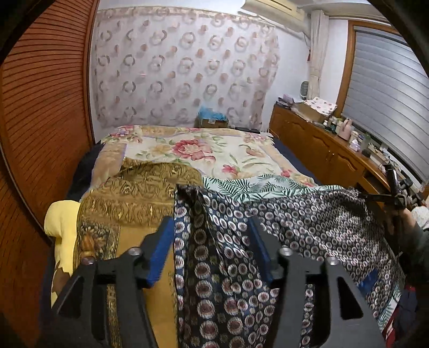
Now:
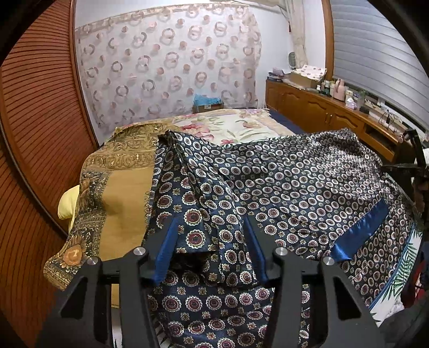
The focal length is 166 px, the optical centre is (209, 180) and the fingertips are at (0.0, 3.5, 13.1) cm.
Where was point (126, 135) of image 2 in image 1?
[137, 172]
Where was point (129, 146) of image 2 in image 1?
[140, 192]
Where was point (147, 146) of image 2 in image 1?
[162, 196]
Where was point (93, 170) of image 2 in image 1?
[95, 222]
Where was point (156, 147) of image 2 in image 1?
[174, 201]
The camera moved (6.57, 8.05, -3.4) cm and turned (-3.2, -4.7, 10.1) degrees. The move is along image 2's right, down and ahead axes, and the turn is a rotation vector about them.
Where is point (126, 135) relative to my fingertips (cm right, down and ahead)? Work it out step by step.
In image 1: (137, 172)
Lens distortion: too large to triangulate
Depth ≈ 28.3 cm
Right of the camera ≈ -16.1 cm
Down from the camera ≈ -8.7 cm
Offset = (right, down, depth) − fingertips = (-16.1, -8.7, 28.3) − (0.0, 3.5, 13.1) = (-16.1, -12.2, 15.2) cm
Would closing now pinch that exact spot? no
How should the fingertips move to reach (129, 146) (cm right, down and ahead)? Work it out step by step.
In image 1: (140, 192)
Lens distortion: too large to triangulate
Depth ≈ 26.5 cm
Right of the camera ≈ -14.3 cm
Down from the camera ≈ -6.0 cm
Offset = (right, down, depth) − fingertips = (-14.3, -6.0, 26.5) − (0.0, 3.5, 13.1) = (-14.3, -9.5, 13.4) cm
Would closing now pinch that exact spot? no
